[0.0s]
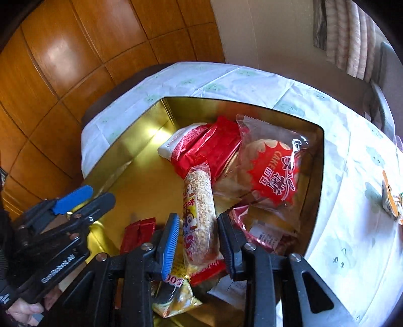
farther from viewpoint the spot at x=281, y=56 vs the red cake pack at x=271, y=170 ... the spot at x=281, y=56
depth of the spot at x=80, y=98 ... 74 cm
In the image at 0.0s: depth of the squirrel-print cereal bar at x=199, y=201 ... 12 cm
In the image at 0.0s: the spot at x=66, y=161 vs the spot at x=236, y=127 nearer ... the spot at x=236, y=127
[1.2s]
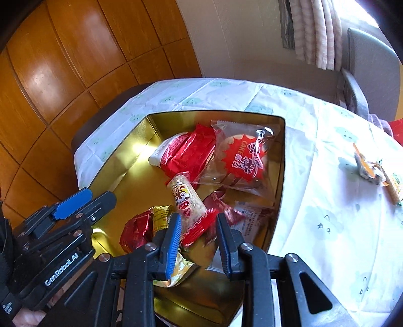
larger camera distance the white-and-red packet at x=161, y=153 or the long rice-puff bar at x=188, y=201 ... the white-and-red packet
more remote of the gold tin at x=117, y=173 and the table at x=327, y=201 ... the gold tin
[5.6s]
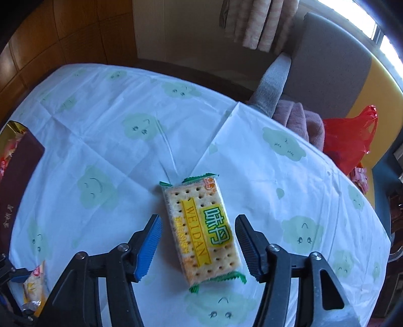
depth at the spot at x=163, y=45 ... 101 cm
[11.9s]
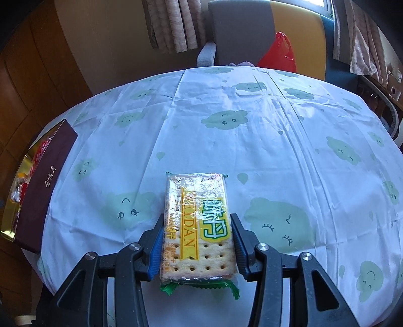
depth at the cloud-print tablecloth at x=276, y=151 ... 16 cm
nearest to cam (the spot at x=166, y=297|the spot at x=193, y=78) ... the spot at x=166, y=297
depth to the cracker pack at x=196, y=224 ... 10 cm
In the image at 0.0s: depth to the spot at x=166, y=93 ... 39 cm
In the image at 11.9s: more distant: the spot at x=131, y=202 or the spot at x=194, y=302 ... the spot at x=131, y=202
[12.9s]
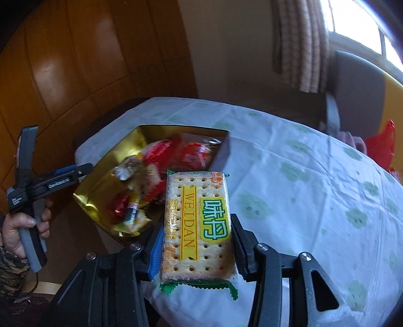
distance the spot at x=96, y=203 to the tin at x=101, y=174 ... 8 cm
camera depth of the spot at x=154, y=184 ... 24 cm
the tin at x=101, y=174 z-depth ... 34 cm
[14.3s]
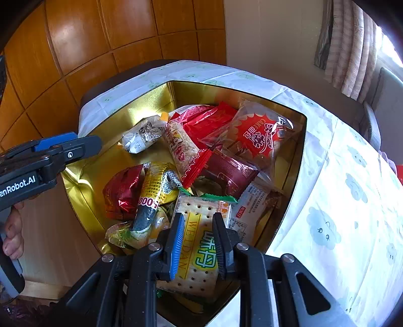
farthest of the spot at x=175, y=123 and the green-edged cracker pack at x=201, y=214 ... the spot at x=175, y=123
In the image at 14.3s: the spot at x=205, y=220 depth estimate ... 12 cm
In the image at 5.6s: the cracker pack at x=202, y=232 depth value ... 12 cm
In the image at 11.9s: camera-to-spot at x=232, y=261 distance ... 8 cm
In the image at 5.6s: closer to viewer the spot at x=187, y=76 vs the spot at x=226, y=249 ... the spot at x=226, y=249
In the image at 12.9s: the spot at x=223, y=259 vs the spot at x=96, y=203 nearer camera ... the spot at x=223, y=259
